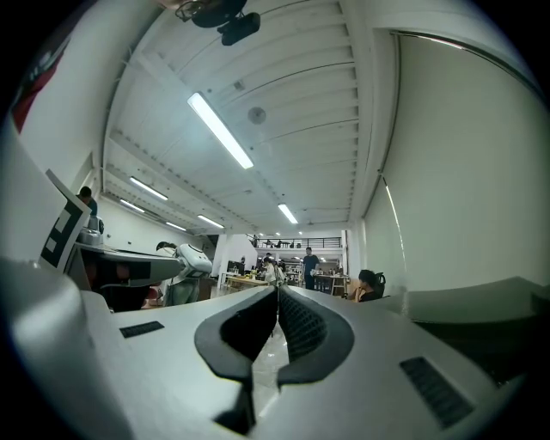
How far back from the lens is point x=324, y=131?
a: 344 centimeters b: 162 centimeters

b

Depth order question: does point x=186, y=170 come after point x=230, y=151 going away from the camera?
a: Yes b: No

a

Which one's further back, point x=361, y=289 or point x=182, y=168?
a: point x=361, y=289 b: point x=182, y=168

b

